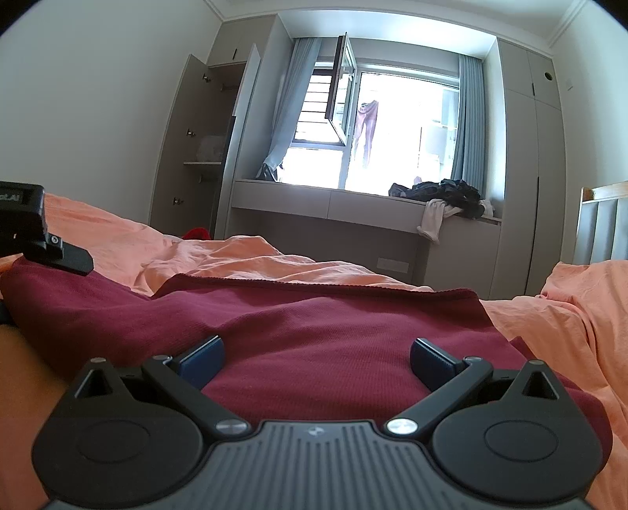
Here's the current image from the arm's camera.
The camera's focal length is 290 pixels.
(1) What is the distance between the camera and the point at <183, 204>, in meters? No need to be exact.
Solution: 2.11 meters
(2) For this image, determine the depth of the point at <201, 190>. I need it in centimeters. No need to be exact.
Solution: 229 centimeters
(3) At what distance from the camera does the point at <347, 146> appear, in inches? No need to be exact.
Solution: 92 inches
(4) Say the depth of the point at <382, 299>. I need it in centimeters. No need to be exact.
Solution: 25 centimeters
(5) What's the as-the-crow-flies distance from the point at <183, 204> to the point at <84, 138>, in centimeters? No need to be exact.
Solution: 106 centimeters
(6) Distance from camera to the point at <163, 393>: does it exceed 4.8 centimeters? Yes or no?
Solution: Yes
